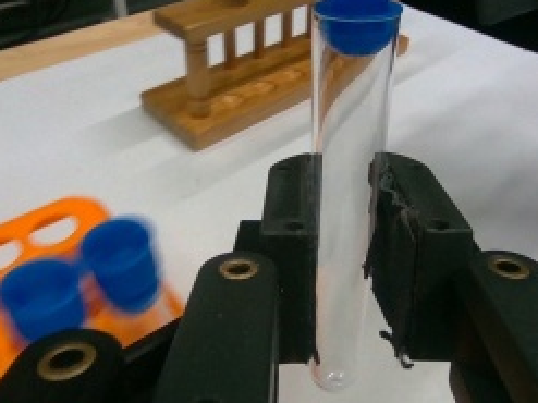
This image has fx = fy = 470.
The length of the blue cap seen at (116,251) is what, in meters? My estimate is 0.021 meters.
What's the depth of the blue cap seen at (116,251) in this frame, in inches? Around 4.1 inches.
